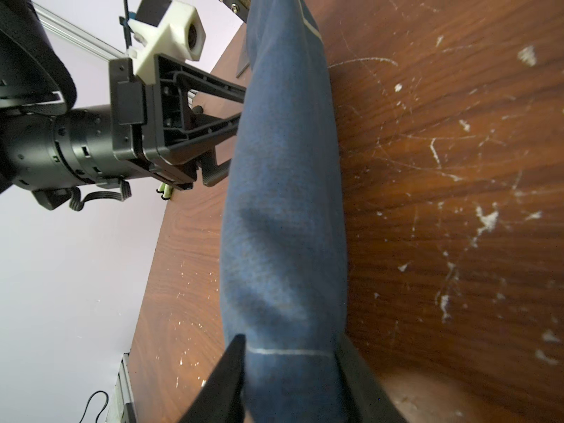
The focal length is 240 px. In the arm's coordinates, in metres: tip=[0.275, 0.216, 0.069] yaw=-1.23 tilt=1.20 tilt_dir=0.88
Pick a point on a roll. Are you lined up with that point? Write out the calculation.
Roll: pixel (282, 219)
Where the gripper would land if it went straight down: (357, 345)
Offset right in the picture ~ 0.016 m (as if seen from straight overhead; perspective puts the point's pixel left of the landing spot)
Offset up in the picture ~ 0.044 m
Picture right, in the arm's axes = (cos(yaw), sin(yaw)) = (cos(-1.23), sin(-1.23)) = (0.334, -0.942)
Picture up, in the arm's axes = (-sin(yaw), cos(yaw)) = (0.942, 0.334)
Move = offset right * picture right + offset up * picture up = 0.016 * (0.334, -0.942) + 0.044 * (0.942, 0.334) = (0.047, 0.000) m
New position = tip + move = (0.275, 0.216) + (0.047, 0.000) = (0.322, 0.216) m
Length of the move = sqrt(0.047**2 + 0.000**2) = 0.047 m
Lined up (within 0.02 m)? 0.047 >= 0.02, so no
